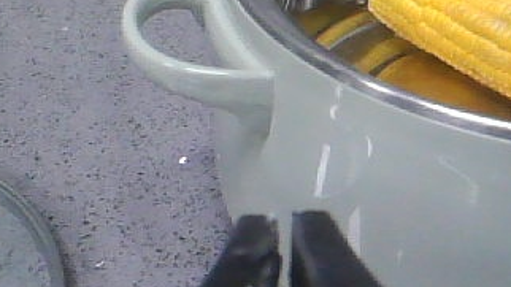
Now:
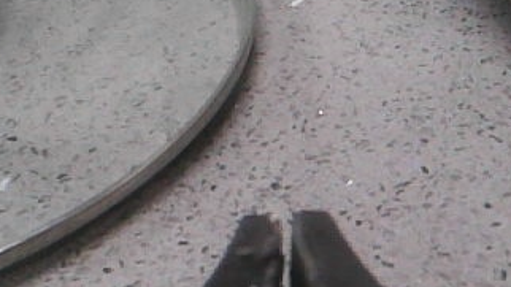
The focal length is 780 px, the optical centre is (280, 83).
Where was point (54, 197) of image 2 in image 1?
out of view
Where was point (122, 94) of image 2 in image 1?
out of view
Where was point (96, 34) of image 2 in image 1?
out of view
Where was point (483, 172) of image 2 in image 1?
out of view
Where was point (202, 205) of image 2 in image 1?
out of view
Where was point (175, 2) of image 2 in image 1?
out of view
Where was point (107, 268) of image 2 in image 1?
out of view
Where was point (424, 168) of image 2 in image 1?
out of view
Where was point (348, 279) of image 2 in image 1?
on the gripper
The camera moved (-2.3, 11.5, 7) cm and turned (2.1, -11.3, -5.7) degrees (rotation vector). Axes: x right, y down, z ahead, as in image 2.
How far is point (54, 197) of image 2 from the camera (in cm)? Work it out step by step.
Match in image 1: out of view, so can't triangulate
Depth ≈ 19.8 cm
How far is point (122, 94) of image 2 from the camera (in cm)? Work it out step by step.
Match in image 1: out of view, so can't triangulate
Depth ≈ 23.4 cm
